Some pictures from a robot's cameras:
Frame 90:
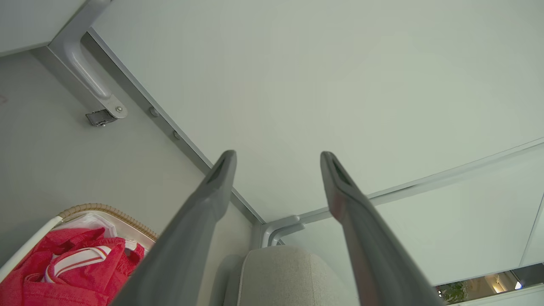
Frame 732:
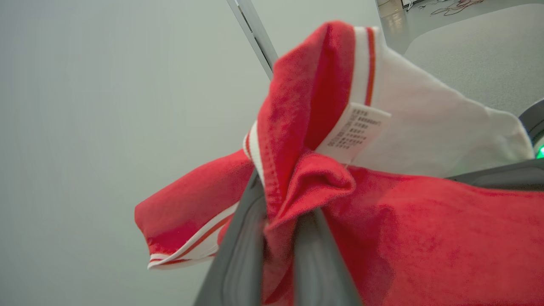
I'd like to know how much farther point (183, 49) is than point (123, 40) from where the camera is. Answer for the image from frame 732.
8.1 centimeters
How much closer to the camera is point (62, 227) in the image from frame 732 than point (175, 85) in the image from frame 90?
24.0 centimeters
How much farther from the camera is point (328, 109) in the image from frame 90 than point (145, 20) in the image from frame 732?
19.7 centimeters
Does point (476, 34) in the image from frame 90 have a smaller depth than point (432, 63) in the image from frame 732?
yep
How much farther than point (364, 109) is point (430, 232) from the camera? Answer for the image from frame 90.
34.3 centimeters
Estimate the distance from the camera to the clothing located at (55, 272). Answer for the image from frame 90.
26.9 centimeters
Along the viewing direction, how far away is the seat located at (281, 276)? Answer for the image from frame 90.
57.3 centimeters
